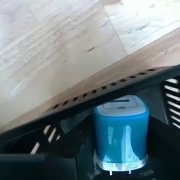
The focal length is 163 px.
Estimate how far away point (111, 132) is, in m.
0.079
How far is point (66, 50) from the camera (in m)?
0.111
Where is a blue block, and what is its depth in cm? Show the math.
Position in the image: (120, 128)
Edges: (95, 135), (147, 131)
Size in the image = √((147 - 95)² + (135 - 131)²) = 52 px
True size ≈ 2.7 cm
Depth = focal length · true size / size in the image = 163 · 2.7 / 52 = 8.5 cm
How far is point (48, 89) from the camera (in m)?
0.118
